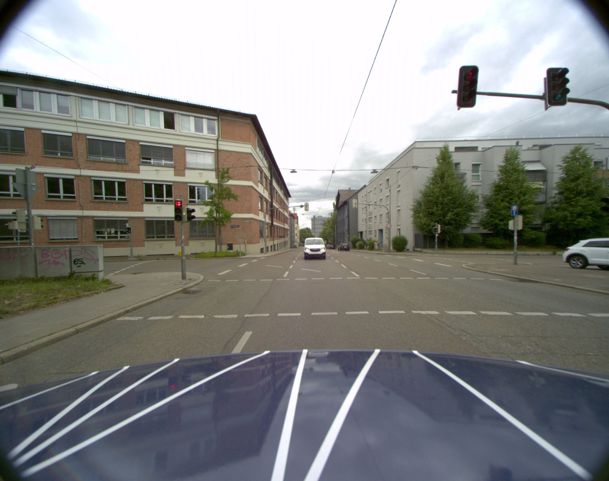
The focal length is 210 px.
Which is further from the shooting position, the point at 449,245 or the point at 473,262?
the point at 449,245

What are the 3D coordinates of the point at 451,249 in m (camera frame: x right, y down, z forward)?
(16.08, 0.74, 23.64)

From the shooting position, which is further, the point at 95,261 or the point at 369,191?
the point at 369,191

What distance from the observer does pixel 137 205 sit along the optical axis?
20.8 m

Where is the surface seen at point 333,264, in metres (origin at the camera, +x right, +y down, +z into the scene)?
(1.87, 1.46, 14.53)

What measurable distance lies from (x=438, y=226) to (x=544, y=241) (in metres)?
12.0

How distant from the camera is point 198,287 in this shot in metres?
8.14

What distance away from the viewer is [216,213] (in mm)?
19690

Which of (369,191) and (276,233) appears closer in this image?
(276,233)

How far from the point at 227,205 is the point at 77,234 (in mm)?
13183

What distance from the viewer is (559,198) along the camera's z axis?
79.1 ft

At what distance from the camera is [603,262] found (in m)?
10.0

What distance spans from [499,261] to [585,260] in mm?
6083

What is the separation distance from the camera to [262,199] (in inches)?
1218

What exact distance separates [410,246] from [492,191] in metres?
10.1

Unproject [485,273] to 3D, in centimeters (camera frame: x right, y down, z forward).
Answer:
(872, 147, 1037)

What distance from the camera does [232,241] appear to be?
23985mm

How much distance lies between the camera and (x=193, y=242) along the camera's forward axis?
74.1 feet

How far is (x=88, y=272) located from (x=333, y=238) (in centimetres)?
7358

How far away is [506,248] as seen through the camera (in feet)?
76.0

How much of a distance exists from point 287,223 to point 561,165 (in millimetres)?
54266

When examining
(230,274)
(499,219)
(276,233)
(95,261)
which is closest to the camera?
(95,261)

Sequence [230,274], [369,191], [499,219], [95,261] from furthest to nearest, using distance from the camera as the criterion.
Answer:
1. [369,191]
2. [499,219]
3. [230,274]
4. [95,261]
